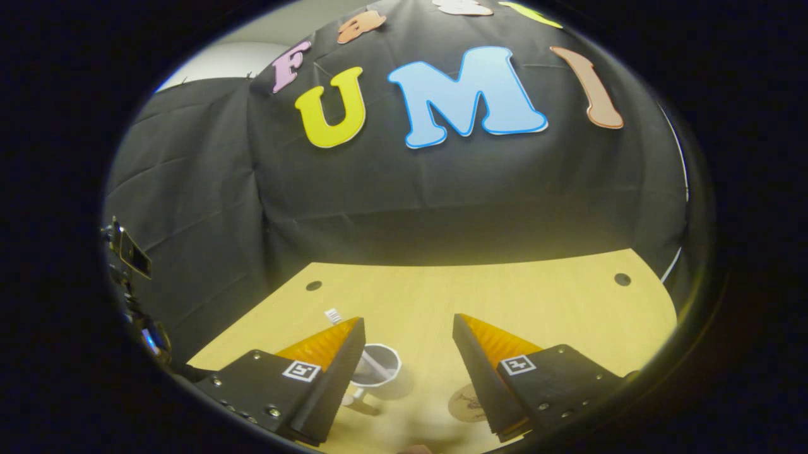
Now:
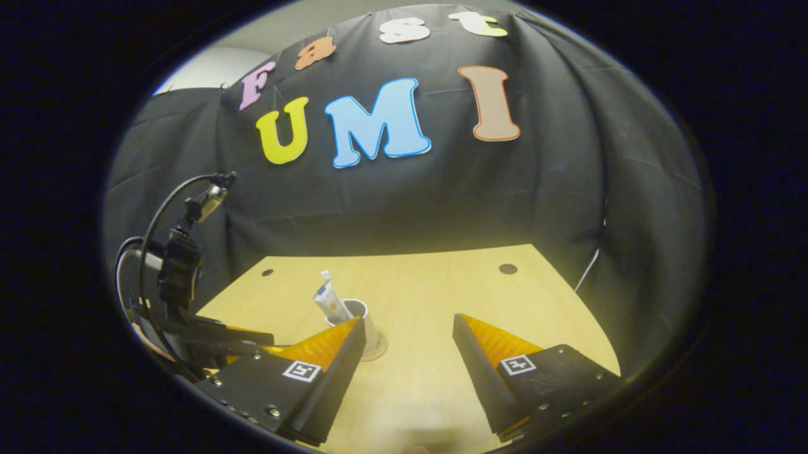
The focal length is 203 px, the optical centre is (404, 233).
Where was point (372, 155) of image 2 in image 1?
[465, 131]
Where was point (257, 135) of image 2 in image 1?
[297, 117]
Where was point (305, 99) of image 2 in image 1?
[358, 69]
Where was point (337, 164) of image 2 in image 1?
[411, 143]
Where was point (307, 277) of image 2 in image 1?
[370, 293]
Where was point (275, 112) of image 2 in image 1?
[319, 87]
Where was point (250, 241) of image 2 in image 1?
[292, 244]
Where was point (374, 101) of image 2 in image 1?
[459, 67]
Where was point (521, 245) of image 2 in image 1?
[623, 250]
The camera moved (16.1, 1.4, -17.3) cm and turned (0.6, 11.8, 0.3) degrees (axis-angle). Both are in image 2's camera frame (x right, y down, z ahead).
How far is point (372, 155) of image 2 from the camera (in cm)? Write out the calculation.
Same point in image 1: (465, 131)
Lens distortion: too large to triangulate
Depth by eye ~ 61.3 cm
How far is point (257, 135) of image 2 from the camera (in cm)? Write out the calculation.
Same point in image 1: (297, 117)
Lens distortion: too large to triangulate
Depth by eye ~ 66.3 cm
